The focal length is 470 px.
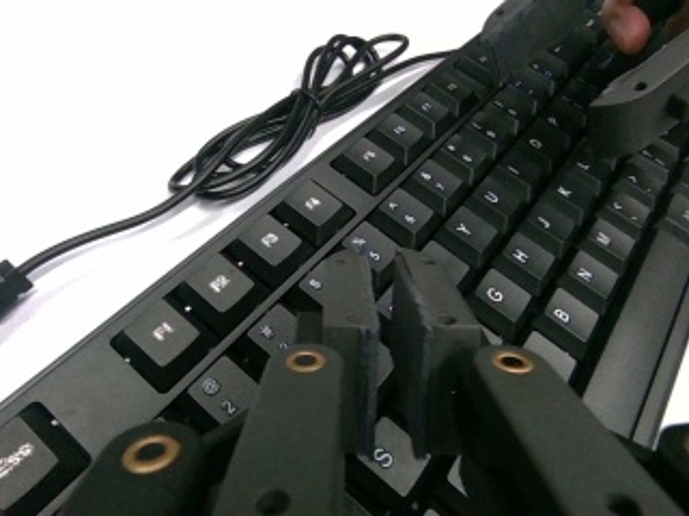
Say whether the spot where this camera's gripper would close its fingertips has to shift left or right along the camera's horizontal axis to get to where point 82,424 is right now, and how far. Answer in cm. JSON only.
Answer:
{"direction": "left", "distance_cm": 6.5}

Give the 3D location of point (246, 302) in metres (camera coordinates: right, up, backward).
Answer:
(-0.026, -0.011, -0.122)

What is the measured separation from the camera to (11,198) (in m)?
0.151

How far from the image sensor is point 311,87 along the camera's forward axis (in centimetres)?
19.0

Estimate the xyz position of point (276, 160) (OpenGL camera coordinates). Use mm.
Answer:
(-24, 35, -167)

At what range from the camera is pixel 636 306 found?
0.472ft

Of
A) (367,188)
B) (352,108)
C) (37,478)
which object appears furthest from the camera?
(352,108)

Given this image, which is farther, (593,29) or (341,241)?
(593,29)

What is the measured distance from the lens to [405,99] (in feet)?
0.599

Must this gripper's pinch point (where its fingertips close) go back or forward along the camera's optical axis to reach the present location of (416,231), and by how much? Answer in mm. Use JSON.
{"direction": "forward", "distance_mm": 29}

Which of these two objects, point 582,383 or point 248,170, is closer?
point 582,383

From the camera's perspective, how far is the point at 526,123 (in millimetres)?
189

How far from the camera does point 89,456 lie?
9.9 centimetres

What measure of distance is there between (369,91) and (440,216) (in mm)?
84

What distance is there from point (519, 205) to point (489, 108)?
48mm

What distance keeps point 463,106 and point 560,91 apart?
55 mm

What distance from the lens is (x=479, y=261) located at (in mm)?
144

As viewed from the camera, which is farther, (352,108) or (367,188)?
(352,108)

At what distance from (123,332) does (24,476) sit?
0.111ft

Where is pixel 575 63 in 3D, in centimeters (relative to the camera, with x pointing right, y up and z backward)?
(10.8, 9.1, -21.8)

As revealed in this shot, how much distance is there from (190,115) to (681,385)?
0.200 m

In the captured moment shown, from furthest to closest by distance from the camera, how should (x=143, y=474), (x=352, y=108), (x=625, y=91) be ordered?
1. (x=352, y=108)
2. (x=625, y=91)
3. (x=143, y=474)

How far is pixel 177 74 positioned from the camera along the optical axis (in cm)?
19.9

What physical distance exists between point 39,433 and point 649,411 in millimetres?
152

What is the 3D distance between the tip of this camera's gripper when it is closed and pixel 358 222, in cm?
3.7

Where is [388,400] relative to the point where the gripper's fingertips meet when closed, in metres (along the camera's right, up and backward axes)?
(0.002, -0.026, 0.005)

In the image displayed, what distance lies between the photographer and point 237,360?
4.50 inches
